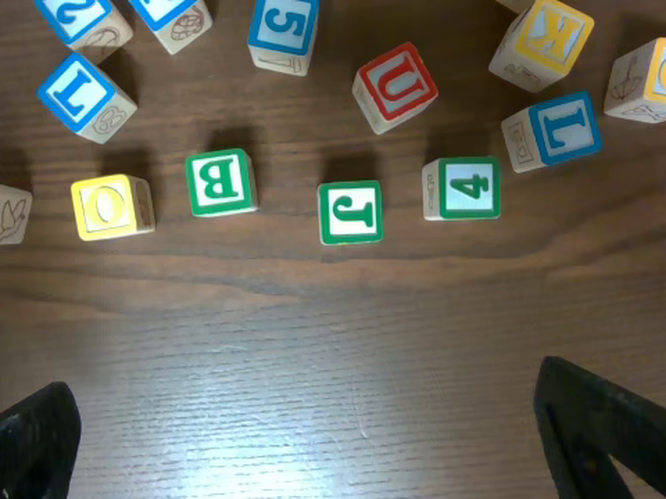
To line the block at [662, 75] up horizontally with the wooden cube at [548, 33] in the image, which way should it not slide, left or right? right
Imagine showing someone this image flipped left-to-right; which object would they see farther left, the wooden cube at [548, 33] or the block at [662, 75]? the block
